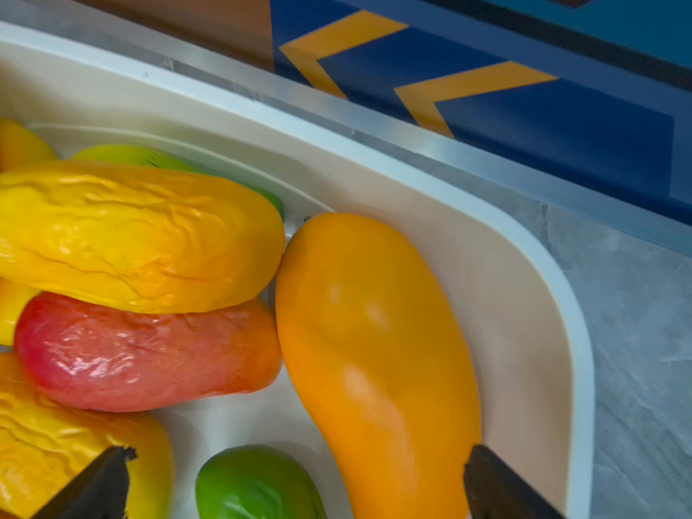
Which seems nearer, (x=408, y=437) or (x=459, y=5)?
(x=408, y=437)

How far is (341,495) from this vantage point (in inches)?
7.74

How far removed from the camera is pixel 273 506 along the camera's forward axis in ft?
0.508

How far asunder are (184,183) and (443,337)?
5.02 inches

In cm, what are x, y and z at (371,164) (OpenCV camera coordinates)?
(0.9, -3.8, 15.8)

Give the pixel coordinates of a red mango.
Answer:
(147,354)

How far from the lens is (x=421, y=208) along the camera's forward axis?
167 mm

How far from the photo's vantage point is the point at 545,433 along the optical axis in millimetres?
162

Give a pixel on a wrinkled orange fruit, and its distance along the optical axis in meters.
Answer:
(39,436), 0.142 meters

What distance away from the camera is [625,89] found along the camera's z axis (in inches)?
8.23

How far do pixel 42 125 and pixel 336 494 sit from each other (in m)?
0.251

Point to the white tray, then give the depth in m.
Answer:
(521, 333), 0.177 m

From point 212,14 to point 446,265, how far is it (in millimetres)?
216

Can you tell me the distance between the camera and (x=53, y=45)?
0.145 m

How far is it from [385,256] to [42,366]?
151 mm

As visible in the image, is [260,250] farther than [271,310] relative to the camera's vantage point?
No

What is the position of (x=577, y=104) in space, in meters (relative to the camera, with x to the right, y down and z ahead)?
(0.128, -0.081, 0.226)

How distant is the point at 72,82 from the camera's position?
0.158 m

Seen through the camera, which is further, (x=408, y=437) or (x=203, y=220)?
(x=408, y=437)

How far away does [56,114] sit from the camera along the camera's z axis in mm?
180
